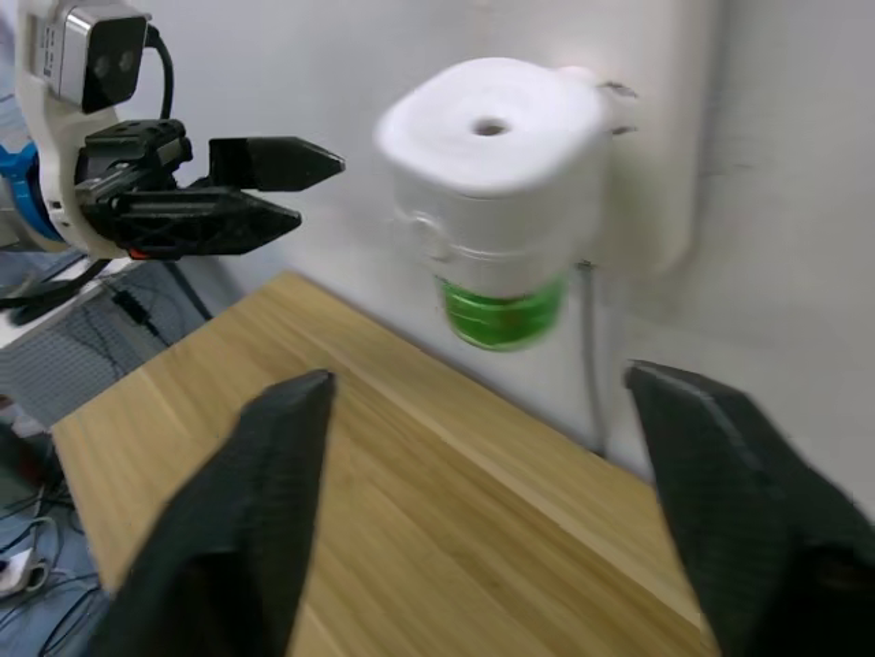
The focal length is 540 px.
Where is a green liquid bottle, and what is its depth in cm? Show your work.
Location: (496, 325)
Endpoints: (447, 316), (558, 312)
Apparent size = sqrt((558 - 447)^2 + (316 - 312)^2) = 111 px
Physical size ≈ 3.8 cm
Depth = focal length * physical size / apparent size = 540 * 3.8 / 111 = 18.5 cm
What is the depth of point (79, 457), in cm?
48.4
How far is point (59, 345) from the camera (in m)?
0.981
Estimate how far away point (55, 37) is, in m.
0.211
